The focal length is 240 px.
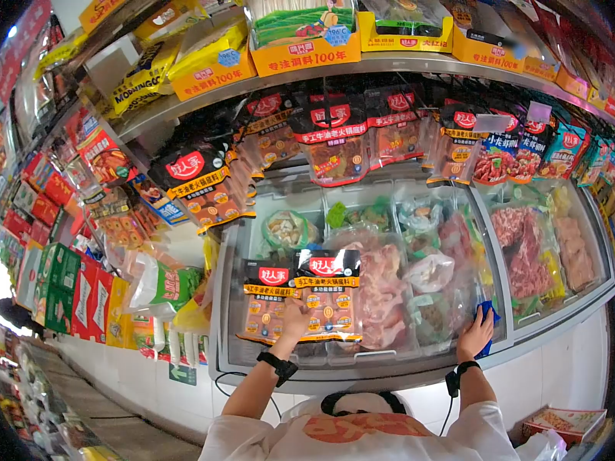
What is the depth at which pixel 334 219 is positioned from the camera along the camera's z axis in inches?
38.63

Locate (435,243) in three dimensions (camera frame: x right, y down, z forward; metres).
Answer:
(0.493, 0.053, 0.820)

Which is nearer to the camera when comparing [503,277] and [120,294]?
[503,277]

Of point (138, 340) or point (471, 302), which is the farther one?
point (138, 340)

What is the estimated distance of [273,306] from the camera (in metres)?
0.633

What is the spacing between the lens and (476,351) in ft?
1.463

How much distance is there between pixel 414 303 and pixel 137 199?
971 mm

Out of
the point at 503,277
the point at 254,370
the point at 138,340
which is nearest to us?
the point at 254,370

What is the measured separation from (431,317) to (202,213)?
0.853m

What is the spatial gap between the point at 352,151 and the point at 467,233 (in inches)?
23.49

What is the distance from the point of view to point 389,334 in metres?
0.691

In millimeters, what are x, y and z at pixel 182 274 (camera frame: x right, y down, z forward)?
(-554, 198, 935)

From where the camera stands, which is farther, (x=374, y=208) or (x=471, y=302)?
(x=374, y=208)

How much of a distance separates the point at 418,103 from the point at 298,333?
0.590 m

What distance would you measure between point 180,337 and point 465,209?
1.542m

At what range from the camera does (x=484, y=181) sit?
1.807 feet

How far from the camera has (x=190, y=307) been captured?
687mm

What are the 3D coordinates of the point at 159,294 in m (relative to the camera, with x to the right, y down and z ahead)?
(-0.589, 0.255, 0.783)

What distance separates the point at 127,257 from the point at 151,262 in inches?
24.25

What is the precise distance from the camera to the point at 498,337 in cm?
49.0

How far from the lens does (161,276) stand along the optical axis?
81.2 cm

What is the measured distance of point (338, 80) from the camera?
1.446 ft

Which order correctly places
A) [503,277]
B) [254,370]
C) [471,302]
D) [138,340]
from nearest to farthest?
1. [254,370]
2. [503,277]
3. [471,302]
4. [138,340]
